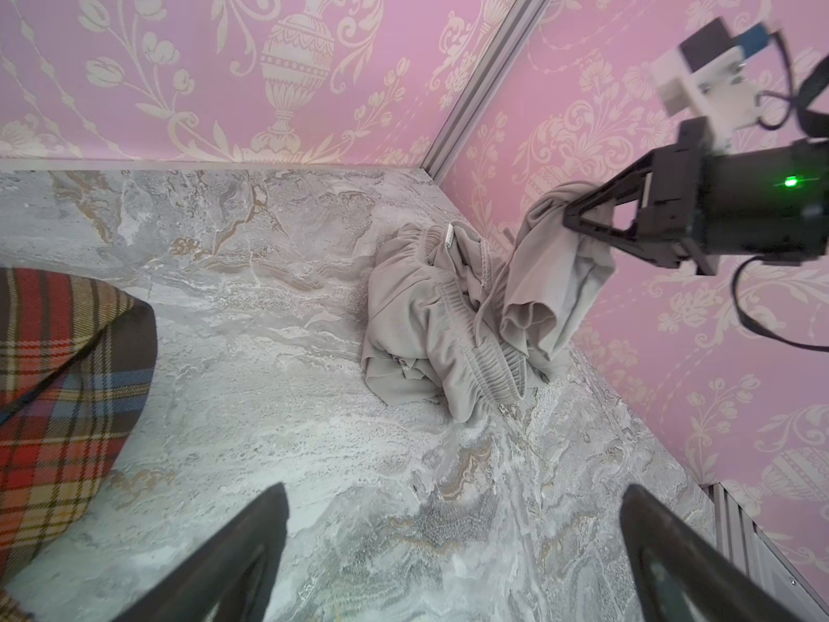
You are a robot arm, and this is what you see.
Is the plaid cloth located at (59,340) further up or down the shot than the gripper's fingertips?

up

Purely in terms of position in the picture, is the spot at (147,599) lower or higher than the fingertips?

lower

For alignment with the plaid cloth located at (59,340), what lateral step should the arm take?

18.8 centimeters to the left

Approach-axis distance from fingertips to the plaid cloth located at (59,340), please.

8.4 centimeters

